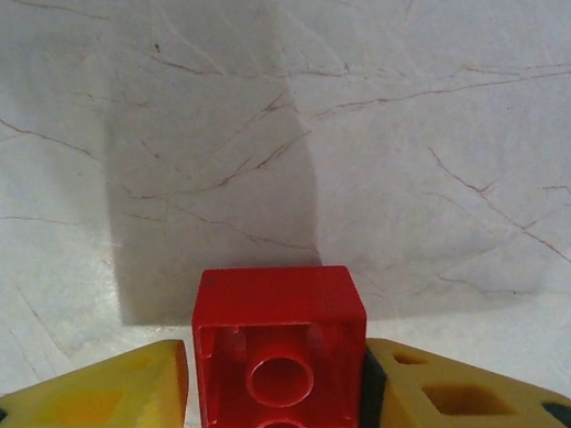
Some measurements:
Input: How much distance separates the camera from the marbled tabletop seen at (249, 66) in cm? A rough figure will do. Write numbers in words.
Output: Eight centimetres.
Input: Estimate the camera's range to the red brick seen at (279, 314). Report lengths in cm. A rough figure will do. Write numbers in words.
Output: Eight centimetres.
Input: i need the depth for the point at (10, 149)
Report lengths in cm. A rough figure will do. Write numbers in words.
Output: Nine centimetres.
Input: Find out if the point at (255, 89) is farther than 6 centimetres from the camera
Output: Yep.
